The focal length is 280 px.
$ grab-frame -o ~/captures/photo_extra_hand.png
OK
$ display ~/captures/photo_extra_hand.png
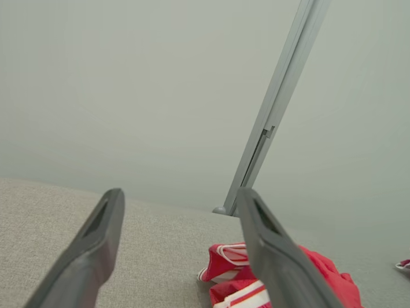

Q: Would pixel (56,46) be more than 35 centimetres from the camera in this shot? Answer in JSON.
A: {"result": true}
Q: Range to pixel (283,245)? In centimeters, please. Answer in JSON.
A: {"result_cm": 7.7}
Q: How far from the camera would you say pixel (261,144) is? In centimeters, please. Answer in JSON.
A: {"result_cm": 78.4}
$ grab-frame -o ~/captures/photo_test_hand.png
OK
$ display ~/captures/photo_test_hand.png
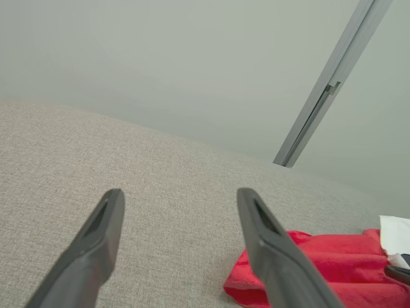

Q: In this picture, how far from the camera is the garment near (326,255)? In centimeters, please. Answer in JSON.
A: {"result_cm": 26.0}
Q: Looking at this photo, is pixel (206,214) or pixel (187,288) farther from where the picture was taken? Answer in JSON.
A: {"result": "pixel (206,214)"}
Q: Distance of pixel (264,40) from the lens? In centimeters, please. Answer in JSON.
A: {"result_cm": 67.7}
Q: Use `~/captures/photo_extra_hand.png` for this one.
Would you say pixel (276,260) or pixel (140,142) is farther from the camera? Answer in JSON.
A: {"result": "pixel (140,142)"}
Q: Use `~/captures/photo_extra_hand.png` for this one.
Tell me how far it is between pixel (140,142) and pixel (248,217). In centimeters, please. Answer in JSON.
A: {"result_cm": 64.6}
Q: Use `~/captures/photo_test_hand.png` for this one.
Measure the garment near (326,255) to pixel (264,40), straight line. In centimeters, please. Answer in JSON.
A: {"result_cm": 54.7}
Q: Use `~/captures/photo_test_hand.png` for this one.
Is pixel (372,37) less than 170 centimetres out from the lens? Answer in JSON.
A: {"result": true}
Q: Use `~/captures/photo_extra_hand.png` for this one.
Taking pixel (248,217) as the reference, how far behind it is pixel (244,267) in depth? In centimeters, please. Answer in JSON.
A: {"result_cm": 17.5}
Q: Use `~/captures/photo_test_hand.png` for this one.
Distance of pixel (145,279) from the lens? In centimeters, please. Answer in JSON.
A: {"result_cm": 21.6}
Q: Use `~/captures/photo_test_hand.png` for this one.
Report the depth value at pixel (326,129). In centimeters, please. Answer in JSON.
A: {"result_cm": 79.9}
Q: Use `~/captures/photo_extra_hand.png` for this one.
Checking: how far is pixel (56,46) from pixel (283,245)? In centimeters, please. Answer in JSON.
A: {"result_cm": 67.0}
